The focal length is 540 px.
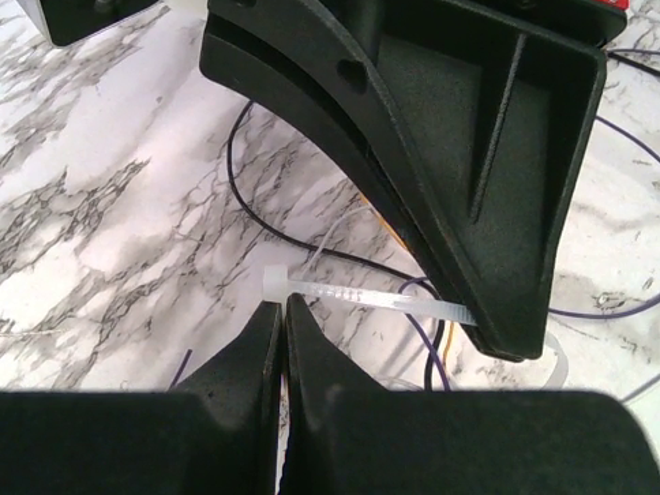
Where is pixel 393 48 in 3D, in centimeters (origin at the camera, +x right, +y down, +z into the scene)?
(1.6, -5.1, 13.8)

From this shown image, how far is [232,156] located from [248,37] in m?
0.182

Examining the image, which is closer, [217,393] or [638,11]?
[217,393]

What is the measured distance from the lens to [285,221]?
0.290m

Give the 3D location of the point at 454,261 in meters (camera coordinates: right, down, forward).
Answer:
(0.030, 0.003, 0.132)

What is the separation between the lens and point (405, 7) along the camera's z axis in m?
0.130

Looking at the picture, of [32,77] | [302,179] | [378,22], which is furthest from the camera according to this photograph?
[32,77]

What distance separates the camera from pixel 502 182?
0.139 meters

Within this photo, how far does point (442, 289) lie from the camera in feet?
0.459

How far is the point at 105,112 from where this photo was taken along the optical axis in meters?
0.357

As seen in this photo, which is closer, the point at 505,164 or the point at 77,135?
the point at 505,164

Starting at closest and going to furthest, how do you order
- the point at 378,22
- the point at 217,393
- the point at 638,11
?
the point at 217,393 < the point at 378,22 < the point at 638,11

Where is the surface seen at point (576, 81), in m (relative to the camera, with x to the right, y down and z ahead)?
(0.063, -0.043, 0.140)

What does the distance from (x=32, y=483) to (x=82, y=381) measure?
25.2cm

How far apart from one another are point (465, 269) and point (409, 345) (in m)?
0.119

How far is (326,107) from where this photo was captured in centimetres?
14.4

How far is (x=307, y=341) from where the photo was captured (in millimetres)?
107

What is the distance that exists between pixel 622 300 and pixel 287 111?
179mm

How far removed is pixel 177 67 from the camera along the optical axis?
373mm

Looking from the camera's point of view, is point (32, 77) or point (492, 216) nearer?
point (492, 216)

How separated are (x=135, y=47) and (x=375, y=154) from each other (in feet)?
1.081

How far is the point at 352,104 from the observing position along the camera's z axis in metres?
0.132

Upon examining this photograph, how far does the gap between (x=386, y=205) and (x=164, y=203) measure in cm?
19.9
